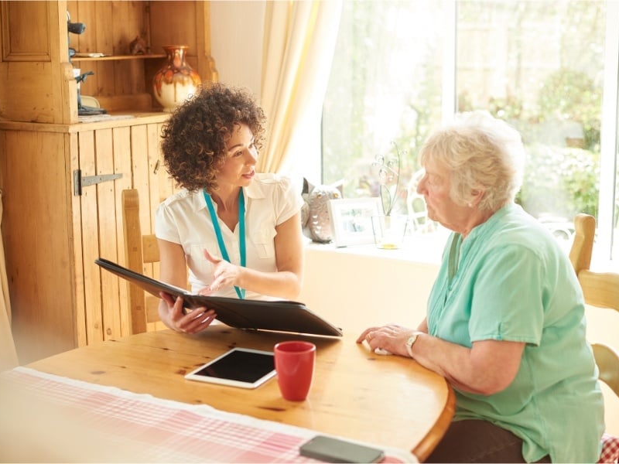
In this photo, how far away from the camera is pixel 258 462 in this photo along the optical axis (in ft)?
3.88

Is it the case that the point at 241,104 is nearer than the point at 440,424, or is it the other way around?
the point at 440,424

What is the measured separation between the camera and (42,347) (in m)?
2.99

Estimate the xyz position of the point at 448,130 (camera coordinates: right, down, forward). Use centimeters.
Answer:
(29, -21, 166)

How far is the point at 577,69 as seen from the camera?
9.90ft

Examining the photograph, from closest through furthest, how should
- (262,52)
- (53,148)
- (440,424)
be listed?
(440,424) → (53,148) → (262,52)

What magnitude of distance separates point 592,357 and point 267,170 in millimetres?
1964

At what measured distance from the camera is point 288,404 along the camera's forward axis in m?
1.41

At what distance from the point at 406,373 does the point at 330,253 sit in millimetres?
1751

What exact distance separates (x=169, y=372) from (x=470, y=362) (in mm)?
594

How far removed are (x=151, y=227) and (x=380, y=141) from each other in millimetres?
1059

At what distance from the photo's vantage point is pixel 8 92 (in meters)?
2.96

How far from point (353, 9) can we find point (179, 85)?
0.82m

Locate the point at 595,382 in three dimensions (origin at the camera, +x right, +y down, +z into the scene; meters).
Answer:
(0.58, 0.30, 1.60)

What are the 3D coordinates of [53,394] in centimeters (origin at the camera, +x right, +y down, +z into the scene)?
(-47, 30, 149)

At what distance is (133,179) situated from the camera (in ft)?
10.2

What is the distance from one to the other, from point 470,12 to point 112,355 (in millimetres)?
2141

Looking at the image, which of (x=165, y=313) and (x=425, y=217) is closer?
(x=165, y=313)

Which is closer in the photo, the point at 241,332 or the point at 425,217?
the point at 241,332

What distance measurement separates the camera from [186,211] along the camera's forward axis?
7.19ft

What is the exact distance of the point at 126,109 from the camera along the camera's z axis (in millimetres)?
3549

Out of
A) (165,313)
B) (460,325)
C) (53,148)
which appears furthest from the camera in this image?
(53,148)

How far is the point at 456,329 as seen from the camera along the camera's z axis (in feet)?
5.28
